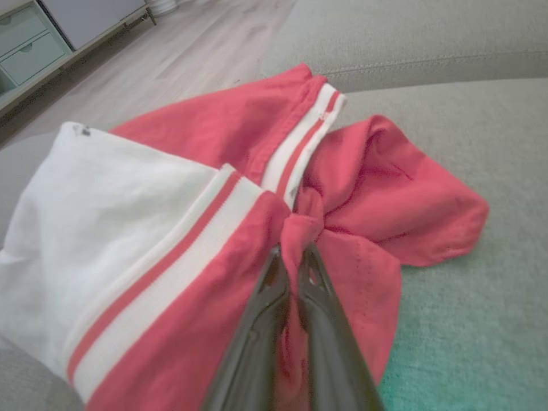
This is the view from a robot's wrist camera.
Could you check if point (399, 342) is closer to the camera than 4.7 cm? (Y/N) N.
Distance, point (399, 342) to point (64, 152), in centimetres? I get 14.6 cm.
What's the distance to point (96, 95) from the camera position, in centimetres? About 173.2 cm from the camera.
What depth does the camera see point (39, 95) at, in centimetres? I'd say 205.5 cm.
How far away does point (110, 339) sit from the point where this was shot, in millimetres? 78 mm from the camera.
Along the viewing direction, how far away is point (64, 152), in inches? It's roughly 4.2 in from the lens.
